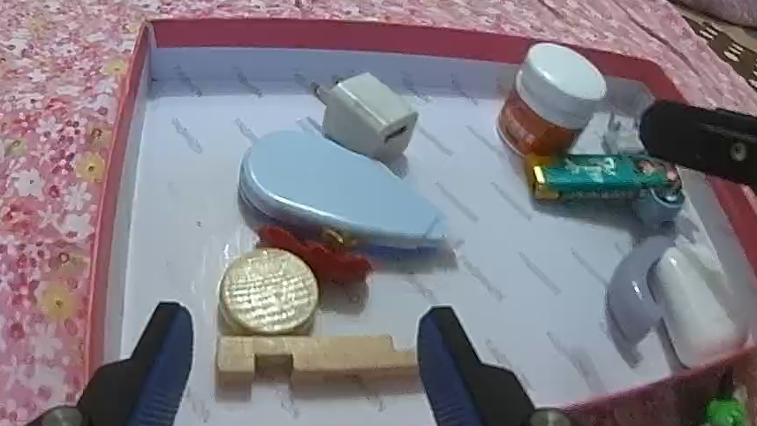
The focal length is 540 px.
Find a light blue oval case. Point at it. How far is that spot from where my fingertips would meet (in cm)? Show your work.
Where the fingertips would meet: pixel (301, 319), depth ≈ 13.1 cm
Light blue oval case: pixel (301, 178), depth ≈ 19.2 cm
Forward = object depth - fingertip depth = 19.2 - 13.1 = 6.1 cm
Right of the fingertips ≈ 0.0 cm
Down from the fingertips ≈ -3.5 cm
Straight-line distance = √(forward² + right² + down²) = √(6.1² + 0.0² + (-3.5)²) = 7.0 cm
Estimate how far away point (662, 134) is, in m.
0.131
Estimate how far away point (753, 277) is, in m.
0.190
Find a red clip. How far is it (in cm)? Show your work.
Position in the image: (335, 266)
Edge pixels: (259, 238), (366, 275)
Size in the image = √((366 - 259)² + (275 - 238)²) = 113 px
Actual size ≈ 3.8 cm
Depth = focal length · actual size / size in the image = 540 · 3.8 / 113 = 18.2 cm
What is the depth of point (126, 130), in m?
0.190
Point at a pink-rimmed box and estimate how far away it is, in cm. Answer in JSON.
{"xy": [526, 270], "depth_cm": 19.6}
